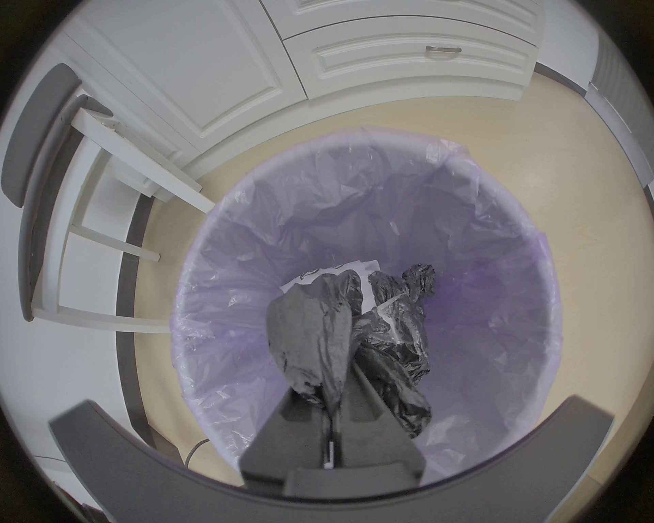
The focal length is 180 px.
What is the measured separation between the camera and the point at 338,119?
44.5 cm

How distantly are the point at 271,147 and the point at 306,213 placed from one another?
517mm

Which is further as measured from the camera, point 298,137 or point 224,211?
point 298,137

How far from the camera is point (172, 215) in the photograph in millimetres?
587

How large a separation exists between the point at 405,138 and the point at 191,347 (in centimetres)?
19.4

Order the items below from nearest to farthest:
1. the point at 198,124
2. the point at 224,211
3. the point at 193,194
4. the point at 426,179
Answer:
1. the point at 426,179
2. the point at 224,211
3. the point at 193,194
4. the point at 198,124

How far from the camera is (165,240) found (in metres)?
0.560

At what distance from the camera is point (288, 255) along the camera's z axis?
0.530ft

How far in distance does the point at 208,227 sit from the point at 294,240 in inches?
2.73

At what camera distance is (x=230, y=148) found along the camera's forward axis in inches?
19.81

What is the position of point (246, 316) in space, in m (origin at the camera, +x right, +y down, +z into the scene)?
(-0.071, 0.048, 0.143)

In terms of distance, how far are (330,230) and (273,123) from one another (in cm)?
53.8

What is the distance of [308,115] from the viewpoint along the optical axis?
1.472 ft

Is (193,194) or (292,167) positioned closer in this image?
(292,167)

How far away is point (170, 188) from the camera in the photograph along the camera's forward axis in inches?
8.66

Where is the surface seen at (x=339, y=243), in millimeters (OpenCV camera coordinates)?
(12, -17, 161)

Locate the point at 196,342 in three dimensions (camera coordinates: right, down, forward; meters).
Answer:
(-0.095, 0.058, 0.103)

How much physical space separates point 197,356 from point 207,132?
635 mm

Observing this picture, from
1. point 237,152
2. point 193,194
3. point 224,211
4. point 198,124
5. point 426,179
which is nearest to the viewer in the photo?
point 426,179

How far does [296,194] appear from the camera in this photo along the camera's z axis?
0.117 meters

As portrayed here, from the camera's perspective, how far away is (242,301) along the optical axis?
0.144m

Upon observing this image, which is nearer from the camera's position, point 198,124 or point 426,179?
point 426,179

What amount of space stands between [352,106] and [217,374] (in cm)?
66.3
